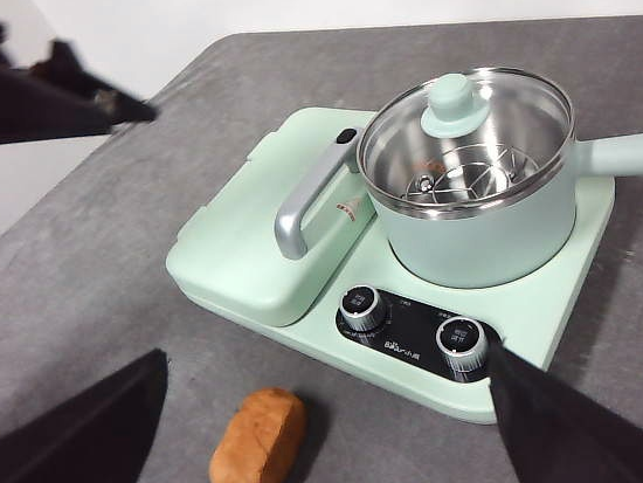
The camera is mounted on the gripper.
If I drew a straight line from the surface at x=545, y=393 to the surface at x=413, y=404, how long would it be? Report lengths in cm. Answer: 33.9 cm
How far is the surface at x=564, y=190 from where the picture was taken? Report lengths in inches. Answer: 14.3 in
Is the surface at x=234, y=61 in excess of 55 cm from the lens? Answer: yes
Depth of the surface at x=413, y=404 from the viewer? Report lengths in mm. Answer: 418 mm
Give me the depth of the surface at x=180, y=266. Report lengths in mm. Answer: 497 mm
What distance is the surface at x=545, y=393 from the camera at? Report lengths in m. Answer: 0.096 m
